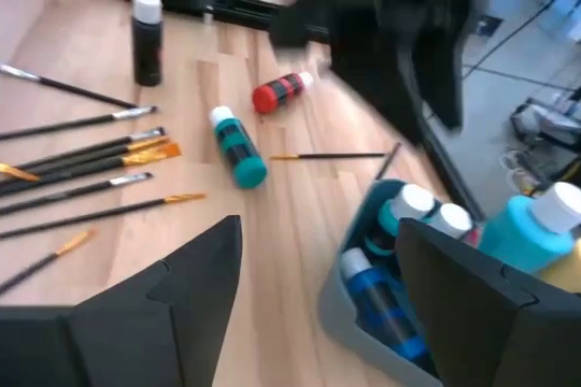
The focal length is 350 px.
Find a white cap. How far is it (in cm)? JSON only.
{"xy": [562, 209], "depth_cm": 21.5}
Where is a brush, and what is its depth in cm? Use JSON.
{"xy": [180, 198], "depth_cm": 32.7}
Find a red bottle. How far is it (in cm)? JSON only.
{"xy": [272, 95], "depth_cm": 43.2}
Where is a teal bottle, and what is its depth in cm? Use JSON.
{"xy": [526, 240], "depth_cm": 22.5}
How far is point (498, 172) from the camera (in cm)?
214.7
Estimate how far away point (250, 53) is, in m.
0.537
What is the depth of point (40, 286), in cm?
24.7
